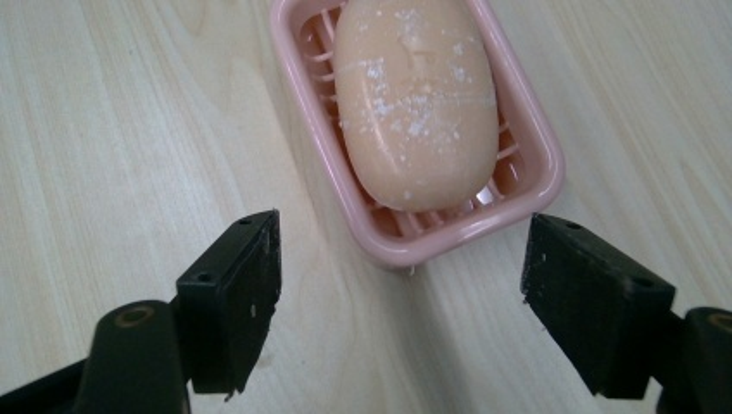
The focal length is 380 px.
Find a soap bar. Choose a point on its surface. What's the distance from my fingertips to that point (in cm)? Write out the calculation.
Where the fingertips would meet: pixel (395, 228), depth ≈ 11.2 cm
Soap bar: pixel (415, 90), depth ≈ 12.9 cm
Forward = object depth - fingertip depth = 12.9 - 11.2 = 1.7 cm
Right of the fingertips ≈ 0.8 cm
Down from the fingertips ≈ -4.7 cm
Straight-line distance = sqrt(forward^2 + right^2 + down^2) = sqrt(1.7^2 + 0.8^2 + (-4.7)^2) = 5.1 cm
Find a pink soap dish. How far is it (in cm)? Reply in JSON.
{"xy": [403, 237], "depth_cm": 13.7}
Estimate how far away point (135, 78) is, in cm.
17.8
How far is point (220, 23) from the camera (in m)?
0.182
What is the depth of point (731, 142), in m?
0.172
